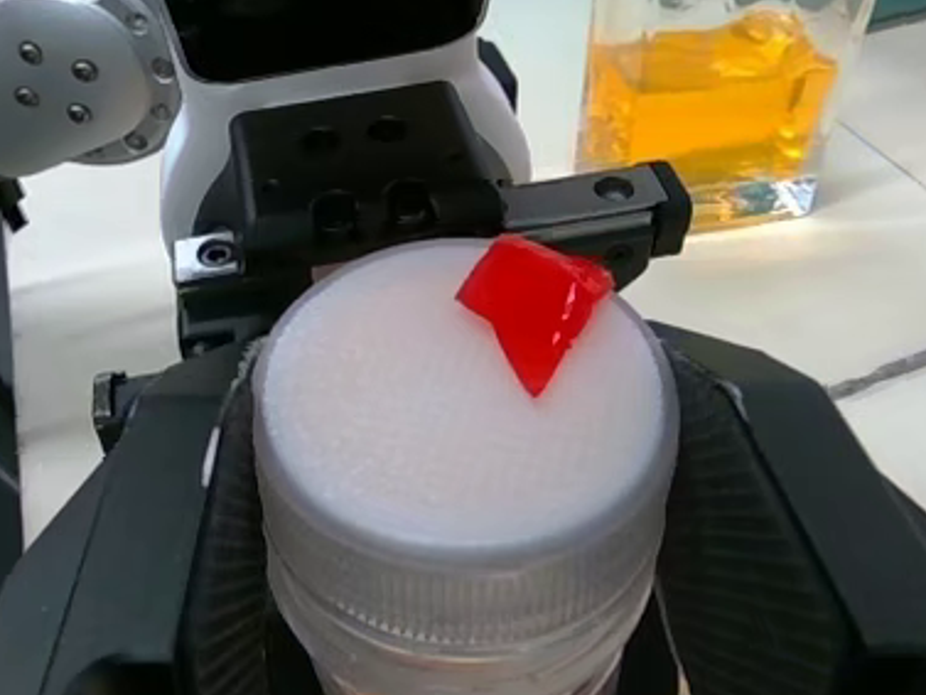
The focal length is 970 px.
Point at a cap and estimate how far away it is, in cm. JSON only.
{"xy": [463, 526], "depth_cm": 7.5}
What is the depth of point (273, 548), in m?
0.083
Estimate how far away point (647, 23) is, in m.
0.366
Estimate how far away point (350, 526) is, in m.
0.076
